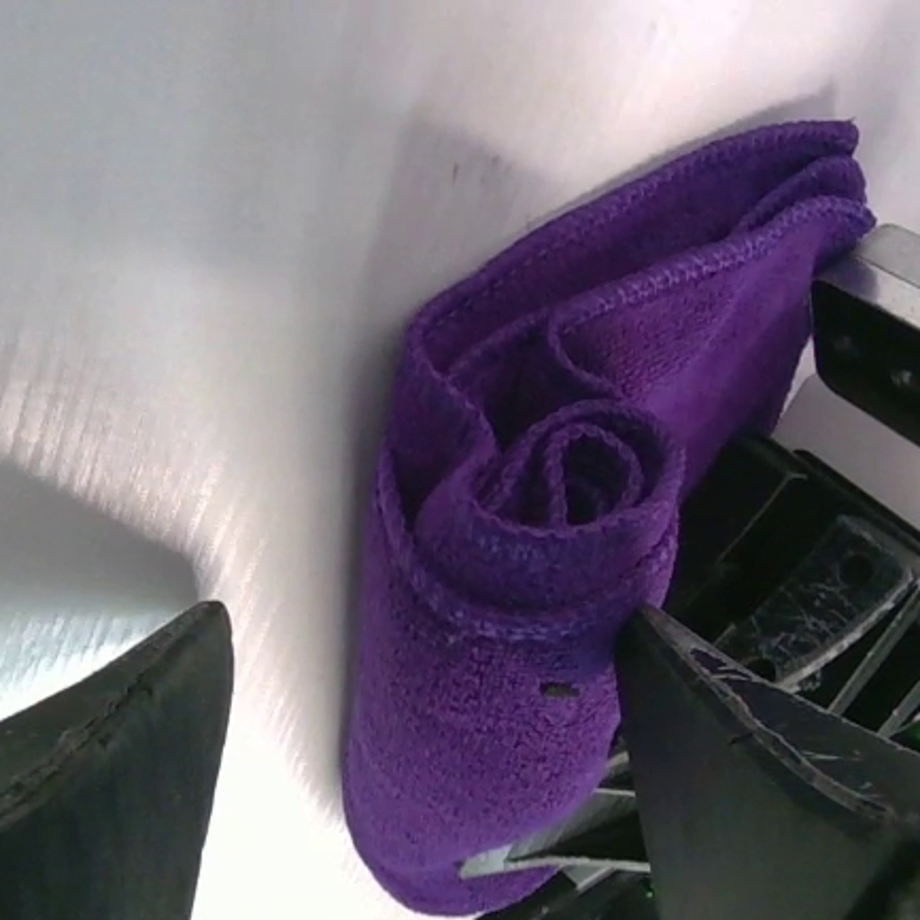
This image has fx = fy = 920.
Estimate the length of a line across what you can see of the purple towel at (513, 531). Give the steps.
True size: about 16.4 cm
Edges: (359, 848), (703, 146)
Apparent size = sqrt((703 - 359)^2 + (848 - 146)^2) = 782 px
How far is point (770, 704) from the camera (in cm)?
9.9
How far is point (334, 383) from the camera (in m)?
0.145
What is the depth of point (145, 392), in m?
0.121
